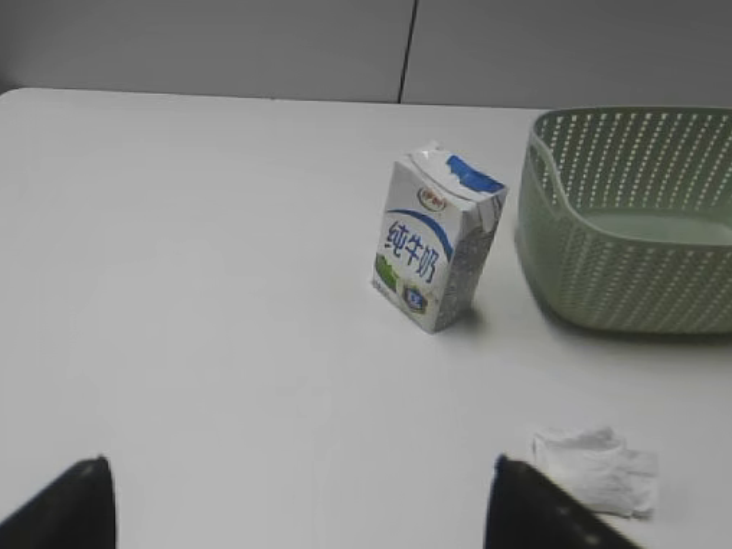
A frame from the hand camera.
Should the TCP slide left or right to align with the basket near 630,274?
right
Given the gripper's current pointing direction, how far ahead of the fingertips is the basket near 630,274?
12.3 inches
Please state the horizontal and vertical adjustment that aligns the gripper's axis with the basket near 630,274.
8.0 inches to the right; 1.9 inches down
